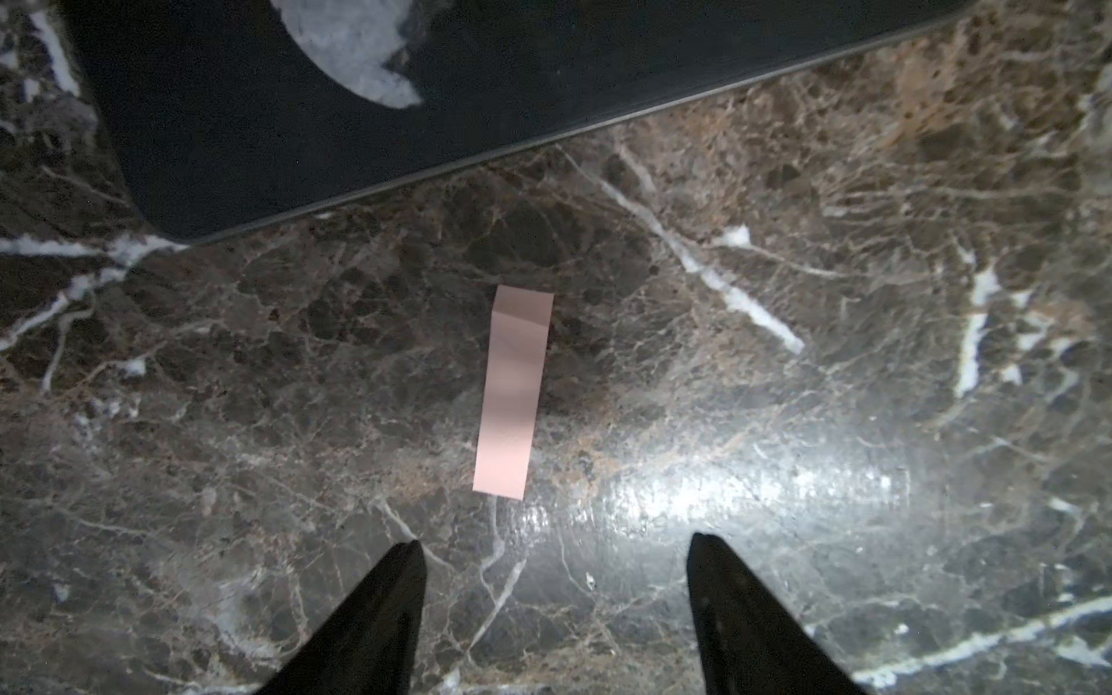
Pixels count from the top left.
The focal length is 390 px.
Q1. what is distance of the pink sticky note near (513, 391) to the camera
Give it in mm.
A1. The depth is 139 mm.

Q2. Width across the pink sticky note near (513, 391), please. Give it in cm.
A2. Around 2.0 cm, I'd say.

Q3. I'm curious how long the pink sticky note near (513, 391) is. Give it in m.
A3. I make the pink sticky note near (513, 391) about 0.072 m.

